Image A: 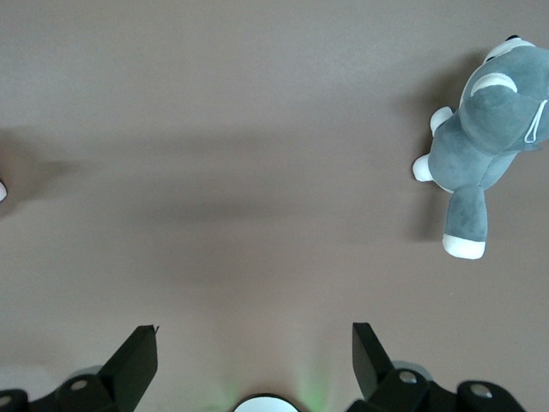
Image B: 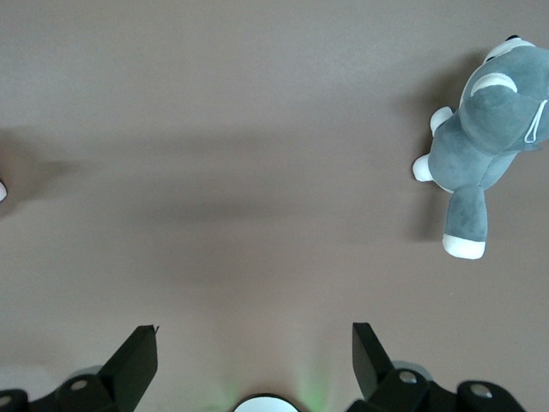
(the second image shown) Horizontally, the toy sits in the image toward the right.
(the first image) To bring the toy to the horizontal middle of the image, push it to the left.
